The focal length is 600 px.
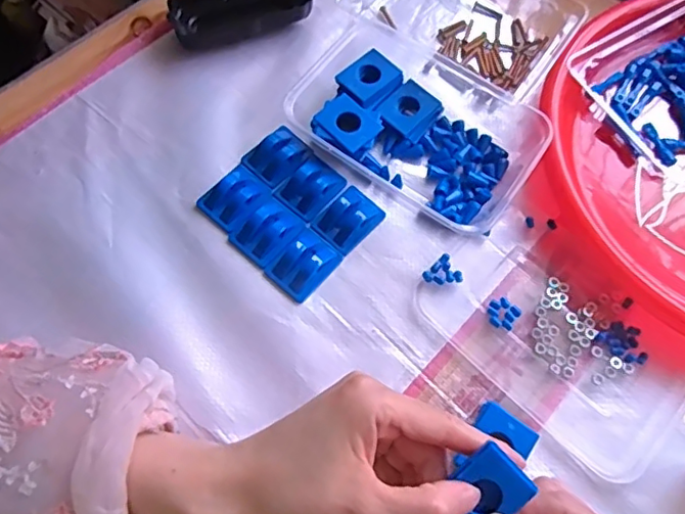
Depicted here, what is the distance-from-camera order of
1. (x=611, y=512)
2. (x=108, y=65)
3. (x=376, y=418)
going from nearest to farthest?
(x=376, y=418) → (x=611, y=512) → (x=108, y=65)

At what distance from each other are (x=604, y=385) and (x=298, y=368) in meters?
0.19

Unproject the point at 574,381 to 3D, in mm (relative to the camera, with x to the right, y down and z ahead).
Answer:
(144, 77, 380)

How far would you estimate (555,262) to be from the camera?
16.13 inches

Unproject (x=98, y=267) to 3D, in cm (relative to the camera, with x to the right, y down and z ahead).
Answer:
(-16.0, 0.6, 38.9)

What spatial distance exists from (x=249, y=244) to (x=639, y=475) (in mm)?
275

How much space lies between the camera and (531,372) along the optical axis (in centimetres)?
38.1

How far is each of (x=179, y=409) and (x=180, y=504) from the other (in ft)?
0.26

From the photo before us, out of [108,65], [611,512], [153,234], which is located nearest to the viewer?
[611,512]

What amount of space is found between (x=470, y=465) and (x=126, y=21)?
42.1 centimetres

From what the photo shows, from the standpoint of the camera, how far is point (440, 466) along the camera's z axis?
308mm

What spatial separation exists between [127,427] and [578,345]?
269mm

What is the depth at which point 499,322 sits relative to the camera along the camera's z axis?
386mm

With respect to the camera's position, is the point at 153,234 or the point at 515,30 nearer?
the point at 153,234

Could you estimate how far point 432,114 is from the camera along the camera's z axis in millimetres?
441

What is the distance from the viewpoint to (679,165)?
440 millimetres

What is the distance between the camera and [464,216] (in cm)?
41.2

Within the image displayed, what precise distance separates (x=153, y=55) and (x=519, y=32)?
11.76 inches

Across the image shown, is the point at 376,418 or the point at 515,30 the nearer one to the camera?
the point at 376,418

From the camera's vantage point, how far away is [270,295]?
392mm

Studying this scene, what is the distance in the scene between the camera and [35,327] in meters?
0.38

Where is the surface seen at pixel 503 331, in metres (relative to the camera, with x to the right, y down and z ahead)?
(0.103, 0.047, 0.388)

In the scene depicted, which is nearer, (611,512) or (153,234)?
(611,512)
